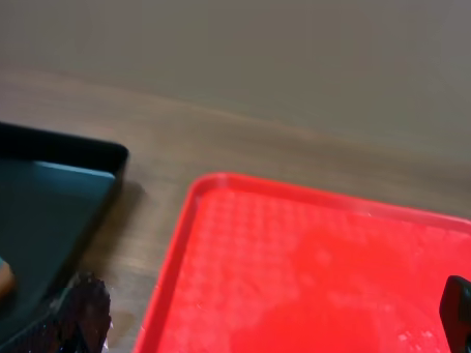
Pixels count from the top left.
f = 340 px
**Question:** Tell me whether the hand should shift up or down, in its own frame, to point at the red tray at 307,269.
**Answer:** Down

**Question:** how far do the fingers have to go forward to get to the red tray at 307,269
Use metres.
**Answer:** About 0.182m

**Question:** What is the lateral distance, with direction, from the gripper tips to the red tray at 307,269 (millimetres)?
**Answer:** Right 32mm

